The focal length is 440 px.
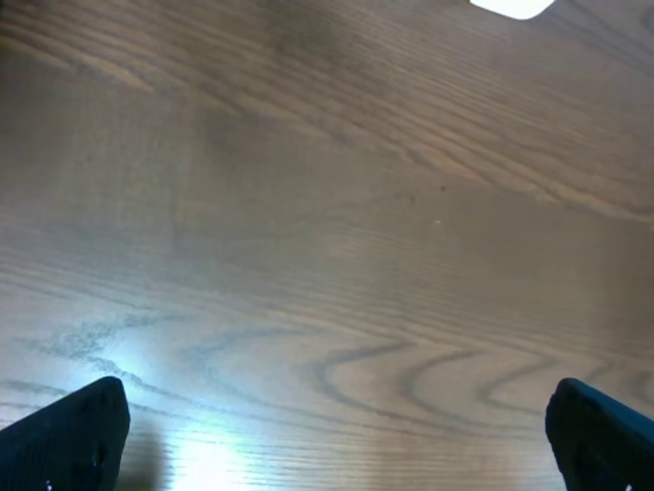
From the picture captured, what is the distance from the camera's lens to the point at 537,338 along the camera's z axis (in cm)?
50.1

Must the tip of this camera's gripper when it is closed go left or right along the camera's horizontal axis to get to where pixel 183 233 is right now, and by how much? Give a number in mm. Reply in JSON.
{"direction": "left", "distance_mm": 125}

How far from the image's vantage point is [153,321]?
37.9cm

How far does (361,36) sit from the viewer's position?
1.422 ft

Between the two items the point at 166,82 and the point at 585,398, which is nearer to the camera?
the point at 585,398

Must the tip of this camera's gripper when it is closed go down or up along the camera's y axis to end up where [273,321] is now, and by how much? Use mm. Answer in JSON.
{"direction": "down", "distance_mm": 36}

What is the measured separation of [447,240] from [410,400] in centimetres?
16.9

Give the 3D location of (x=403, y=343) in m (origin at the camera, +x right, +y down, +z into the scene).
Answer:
(0.079, 0.099, 0.450)

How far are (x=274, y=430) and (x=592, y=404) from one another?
0.37 meters

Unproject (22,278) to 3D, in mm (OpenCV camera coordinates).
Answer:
(-240, 26, 351)

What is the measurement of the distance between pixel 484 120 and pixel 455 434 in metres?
0.34

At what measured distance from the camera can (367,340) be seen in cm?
43.8

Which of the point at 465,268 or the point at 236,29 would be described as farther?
the point at 465,268

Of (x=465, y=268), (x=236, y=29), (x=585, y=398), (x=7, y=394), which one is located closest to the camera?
(x=585, y=398)

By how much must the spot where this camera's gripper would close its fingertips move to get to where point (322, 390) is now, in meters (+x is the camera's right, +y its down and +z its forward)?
(-0.005, 0.105, 0.330)

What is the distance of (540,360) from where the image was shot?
50.2cm

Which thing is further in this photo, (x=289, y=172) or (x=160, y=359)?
(x=289, y=172)

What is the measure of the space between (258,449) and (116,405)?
1.129 ft

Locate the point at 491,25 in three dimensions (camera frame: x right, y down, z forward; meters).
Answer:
(0.180, -0.241, 0.478)

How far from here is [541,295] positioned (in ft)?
1.65

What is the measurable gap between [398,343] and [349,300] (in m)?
0.07

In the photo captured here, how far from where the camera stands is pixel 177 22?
0.38 meters

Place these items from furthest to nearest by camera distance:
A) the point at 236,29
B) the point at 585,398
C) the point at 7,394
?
the point at 236,29 → the point at 7,394 → the point at 585,398

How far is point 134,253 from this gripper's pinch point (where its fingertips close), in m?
0.32

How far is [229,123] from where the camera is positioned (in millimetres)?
397

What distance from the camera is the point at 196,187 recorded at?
1.276ft

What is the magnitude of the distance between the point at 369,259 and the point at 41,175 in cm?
29.1
